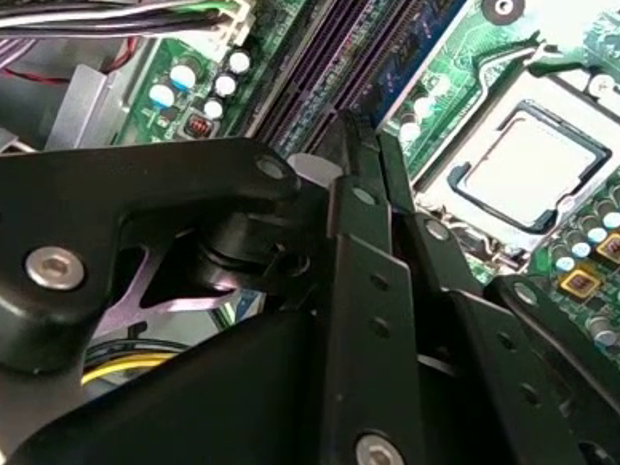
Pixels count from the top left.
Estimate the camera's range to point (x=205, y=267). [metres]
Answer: 0.117
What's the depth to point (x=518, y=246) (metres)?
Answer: 0.219
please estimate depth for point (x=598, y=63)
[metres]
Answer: 0.183
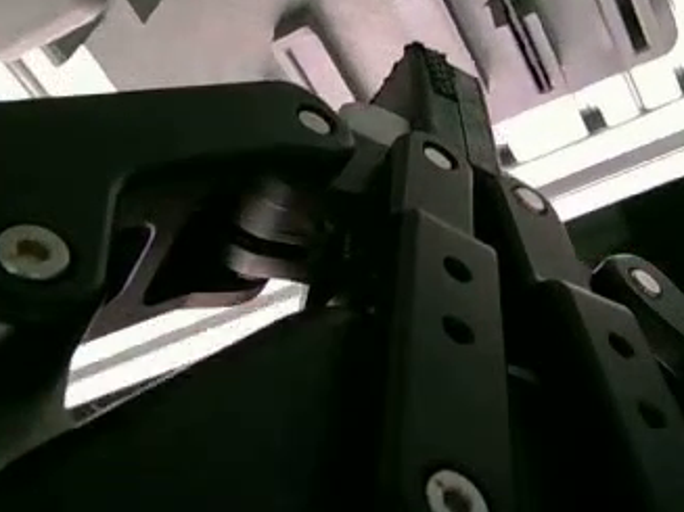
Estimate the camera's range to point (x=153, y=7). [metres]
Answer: 0.281
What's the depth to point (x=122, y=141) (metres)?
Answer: 0.096
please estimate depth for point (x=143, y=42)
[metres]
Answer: 0.316
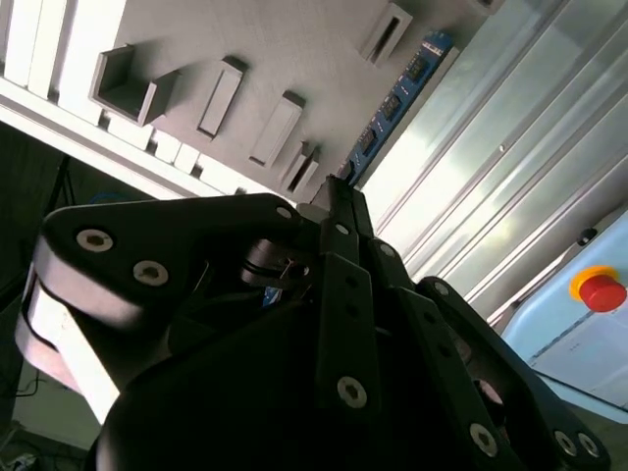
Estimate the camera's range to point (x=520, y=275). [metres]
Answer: 0.358
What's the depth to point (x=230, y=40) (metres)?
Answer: 0.261
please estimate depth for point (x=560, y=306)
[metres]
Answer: 0.322
